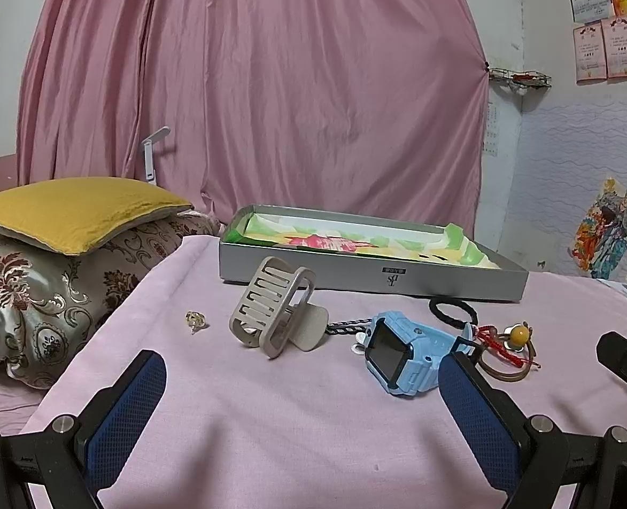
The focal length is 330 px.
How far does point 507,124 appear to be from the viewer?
1.36 meters

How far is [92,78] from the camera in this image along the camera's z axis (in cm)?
117.3

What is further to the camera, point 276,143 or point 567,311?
point 276,143

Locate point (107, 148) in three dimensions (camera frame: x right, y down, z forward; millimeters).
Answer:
(-985, -517, 1302)

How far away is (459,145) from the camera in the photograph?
53.60 inches

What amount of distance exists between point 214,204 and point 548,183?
5.027 ft

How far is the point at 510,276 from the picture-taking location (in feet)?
1.05

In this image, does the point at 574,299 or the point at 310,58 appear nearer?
the point at 574,299

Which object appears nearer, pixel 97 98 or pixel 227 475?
pixel 227 475

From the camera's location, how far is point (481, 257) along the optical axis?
1.432ft

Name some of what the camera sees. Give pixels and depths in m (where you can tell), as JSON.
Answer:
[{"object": "blue watch", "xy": [407, 351], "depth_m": 0.174}, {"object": "shallow silver box", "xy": [372, 276], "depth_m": 0.307}, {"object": "patterned cushion", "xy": [9, 311]}, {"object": "black hair tie", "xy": [453, 311]}, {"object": "pink curtain", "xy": [255, 49], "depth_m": 1.233}, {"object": "yellow pillow", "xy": [68, 212], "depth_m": 0.453}]

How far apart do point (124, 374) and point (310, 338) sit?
14.9cm

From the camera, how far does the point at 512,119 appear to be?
1356 mm

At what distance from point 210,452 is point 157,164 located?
149.5 cm

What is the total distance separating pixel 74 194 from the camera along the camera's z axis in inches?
20.86

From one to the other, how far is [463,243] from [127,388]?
1.677 feet

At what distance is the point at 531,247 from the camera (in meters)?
1.30

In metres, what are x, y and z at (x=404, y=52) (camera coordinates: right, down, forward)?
(0.409, -0.892, 1.216)
